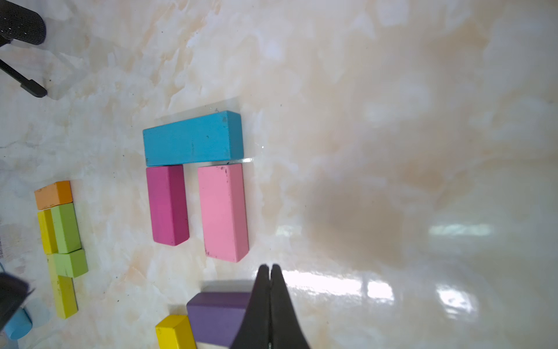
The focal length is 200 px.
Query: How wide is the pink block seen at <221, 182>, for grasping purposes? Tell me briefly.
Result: About 3.0 cm, judging by the image.
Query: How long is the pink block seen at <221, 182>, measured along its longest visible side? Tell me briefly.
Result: It's 5.8 cm long.
